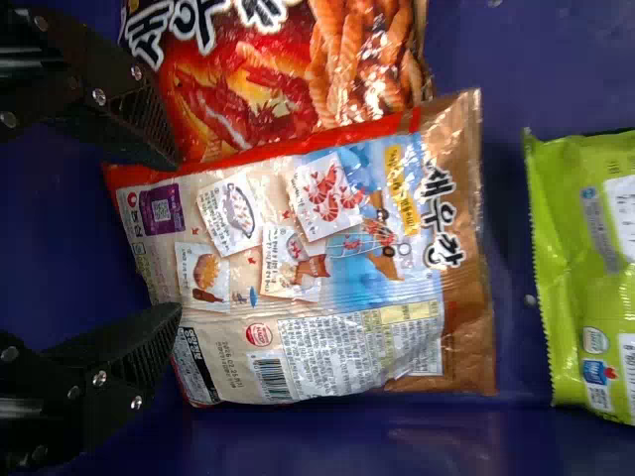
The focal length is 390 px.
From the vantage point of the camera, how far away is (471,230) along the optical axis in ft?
0.650

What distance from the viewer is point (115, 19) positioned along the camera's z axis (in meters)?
0.264

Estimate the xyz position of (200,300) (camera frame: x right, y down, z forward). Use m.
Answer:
(-0.069, 0.037, 0.222)

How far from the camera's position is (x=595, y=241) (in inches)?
7.21

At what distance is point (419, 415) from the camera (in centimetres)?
22.6

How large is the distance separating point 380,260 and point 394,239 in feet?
0.042

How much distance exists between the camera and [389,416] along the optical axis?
230 mm

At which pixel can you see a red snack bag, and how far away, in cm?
[287, 69], 21.4 cm

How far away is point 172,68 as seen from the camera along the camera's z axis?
23.7 cm

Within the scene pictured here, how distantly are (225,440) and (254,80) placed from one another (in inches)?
8.05

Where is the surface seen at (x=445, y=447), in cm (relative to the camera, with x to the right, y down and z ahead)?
(6.1, 10.5, 19.1)

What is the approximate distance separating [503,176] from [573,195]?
0.050 metres

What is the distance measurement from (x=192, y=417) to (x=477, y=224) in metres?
0.211

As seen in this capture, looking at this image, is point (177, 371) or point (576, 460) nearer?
point (576, 460)

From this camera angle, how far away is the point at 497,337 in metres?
0.236

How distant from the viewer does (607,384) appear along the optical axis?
18.4 cm

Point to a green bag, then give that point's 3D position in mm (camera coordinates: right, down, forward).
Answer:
[595, 278], at (131, 20, 185)
